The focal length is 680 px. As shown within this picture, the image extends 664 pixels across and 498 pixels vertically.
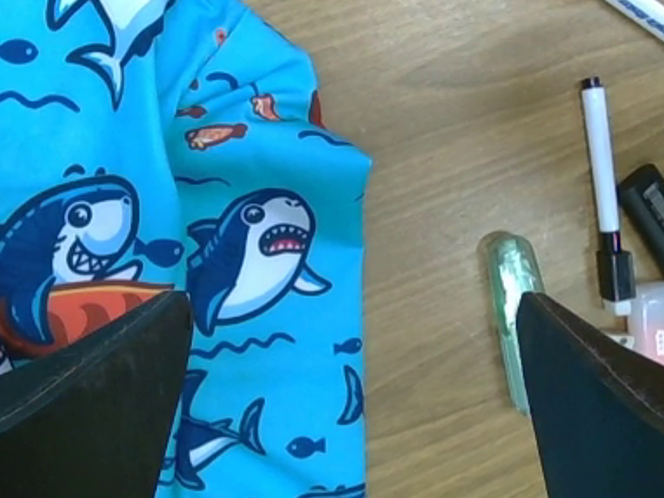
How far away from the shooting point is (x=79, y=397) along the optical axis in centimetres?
9.9

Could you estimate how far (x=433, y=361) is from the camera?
0.31m

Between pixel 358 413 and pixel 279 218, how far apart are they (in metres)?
0.09

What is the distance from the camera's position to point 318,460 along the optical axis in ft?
0.97

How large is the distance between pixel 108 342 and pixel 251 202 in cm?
16.2

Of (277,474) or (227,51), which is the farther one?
(277,474)

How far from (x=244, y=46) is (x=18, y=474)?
19.4 centimetres

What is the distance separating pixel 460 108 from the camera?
297 mm

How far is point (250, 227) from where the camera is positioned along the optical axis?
0.28 metres

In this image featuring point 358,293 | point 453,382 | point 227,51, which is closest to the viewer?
point 227,51

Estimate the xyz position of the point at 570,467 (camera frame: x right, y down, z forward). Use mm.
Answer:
(39, 35, 109)

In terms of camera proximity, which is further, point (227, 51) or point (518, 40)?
point (518, 40)

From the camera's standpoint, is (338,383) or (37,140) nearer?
(37,140)

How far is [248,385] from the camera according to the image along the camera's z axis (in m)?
0.28

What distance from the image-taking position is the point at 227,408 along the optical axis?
27.6 cm

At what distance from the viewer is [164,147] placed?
0.23m

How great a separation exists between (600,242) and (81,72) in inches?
9.19

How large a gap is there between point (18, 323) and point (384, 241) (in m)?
0.15

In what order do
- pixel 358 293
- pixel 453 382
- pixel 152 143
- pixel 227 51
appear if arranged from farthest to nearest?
pixel 453 382 > pixel 358 293 > pixel 227 51 > pixel 152 143

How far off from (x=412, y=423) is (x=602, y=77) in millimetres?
183

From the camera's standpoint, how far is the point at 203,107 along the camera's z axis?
254mm

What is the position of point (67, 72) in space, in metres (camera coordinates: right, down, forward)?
(-0.091, -0.061, 0.240)

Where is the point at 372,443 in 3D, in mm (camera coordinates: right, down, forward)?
(19, 89, 316)
